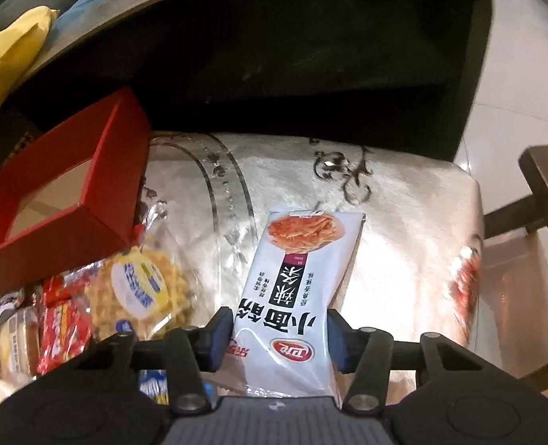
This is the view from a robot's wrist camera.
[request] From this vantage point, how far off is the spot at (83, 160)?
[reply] It's about 13.3 inches away.
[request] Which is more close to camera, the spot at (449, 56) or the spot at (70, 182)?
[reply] The spot at (449, 56) is nearer the lens.
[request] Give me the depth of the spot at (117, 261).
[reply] It's about 7.8 inches away.
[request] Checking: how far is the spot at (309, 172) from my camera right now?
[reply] Maybe 9.6 inches.
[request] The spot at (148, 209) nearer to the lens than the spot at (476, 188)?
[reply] no
